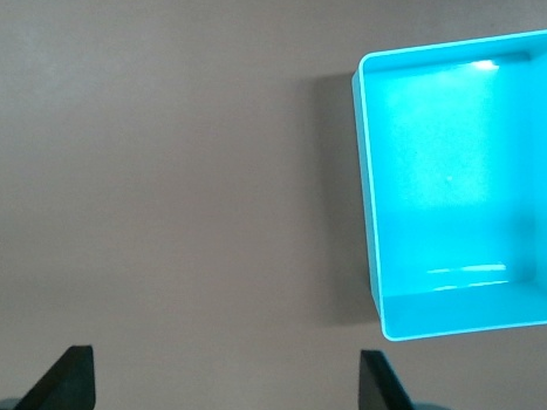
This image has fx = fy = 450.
Can you see whether pixel (504, 86) or pixel (541, 33) is farther from the camera? Tell me briefly. -> Pixel (504, 86) is farther.
What's the as-the-crow-flies distance from pixel (136, 122) to pixel (426, 275), in millimetres? A rough figure will do. Tell me briefly. -> approx 434 millimetres
How far is pixel (504, 86) away from pixel (541, 33), in millimetres? A rough figure will do. Tell me briefly. -> Around 115 millimetres, point to point.
How long would a straight line from pixel (218, 143) to pixel (448, 366) be, in millimetres? A rough figure will do. Tell me briefly. -> Estimated: 441 millimetres.
camera to pixel (136, 122) distance pls
(in millimetres) A rough figure will do. Tell me briefly. -> Pixel (136, 122) sits about 576 millimetres away.
